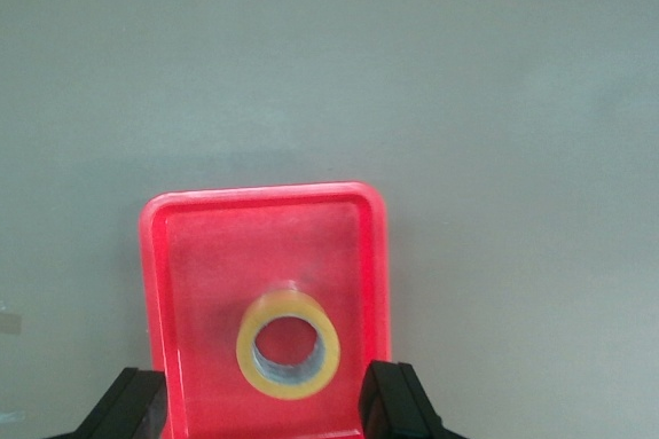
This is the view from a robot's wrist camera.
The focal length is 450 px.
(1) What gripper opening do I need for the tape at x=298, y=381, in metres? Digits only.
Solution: 0.11
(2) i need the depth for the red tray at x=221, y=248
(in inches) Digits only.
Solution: 20
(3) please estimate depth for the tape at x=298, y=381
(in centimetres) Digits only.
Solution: 49
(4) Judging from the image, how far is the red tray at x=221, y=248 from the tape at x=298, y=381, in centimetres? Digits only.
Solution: 17
